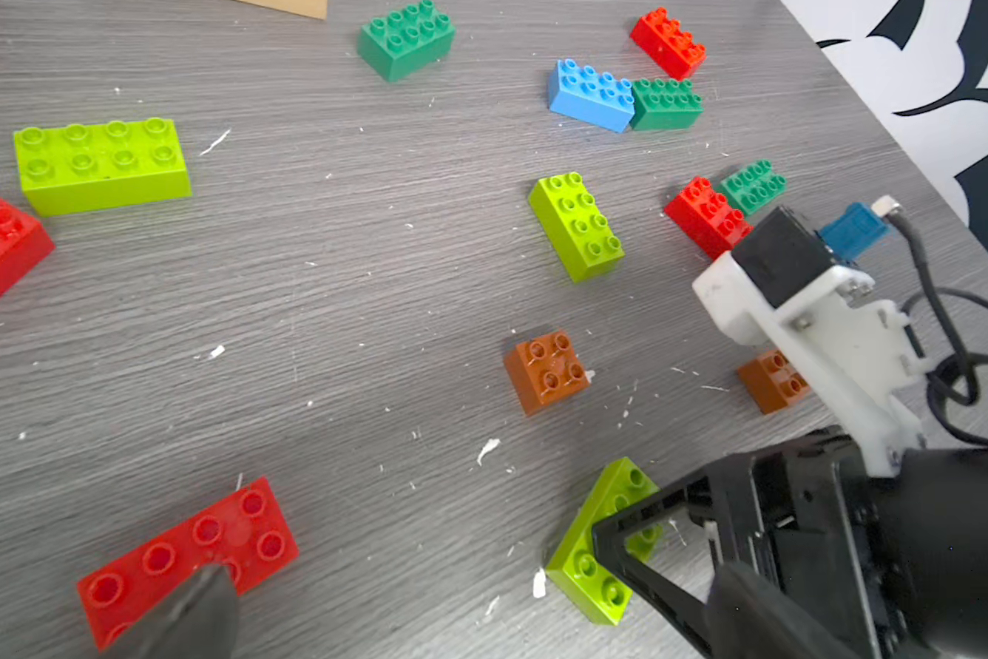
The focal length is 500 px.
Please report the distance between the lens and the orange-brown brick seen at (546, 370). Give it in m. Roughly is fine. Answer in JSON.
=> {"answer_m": 0.26}
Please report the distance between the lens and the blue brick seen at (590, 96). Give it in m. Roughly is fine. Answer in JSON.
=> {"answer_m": 0.37}
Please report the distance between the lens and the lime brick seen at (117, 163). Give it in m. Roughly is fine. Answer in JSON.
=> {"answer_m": 0.23}
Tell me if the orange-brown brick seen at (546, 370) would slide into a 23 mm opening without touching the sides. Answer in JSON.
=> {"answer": false}
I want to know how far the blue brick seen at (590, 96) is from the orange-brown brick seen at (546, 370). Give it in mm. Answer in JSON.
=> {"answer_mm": 219}
